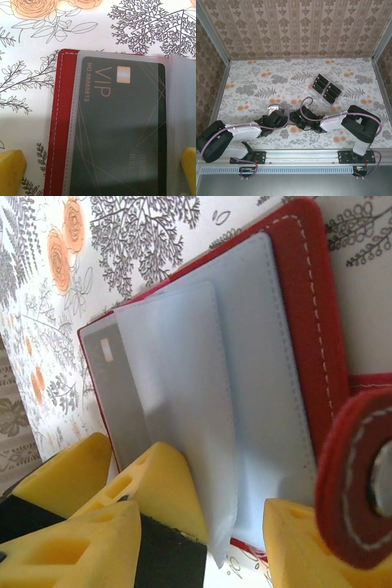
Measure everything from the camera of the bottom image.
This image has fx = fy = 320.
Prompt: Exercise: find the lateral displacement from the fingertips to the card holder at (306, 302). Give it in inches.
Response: 0.9 inches right.

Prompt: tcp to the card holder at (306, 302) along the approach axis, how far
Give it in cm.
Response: Roughly 0.6 centimetres.

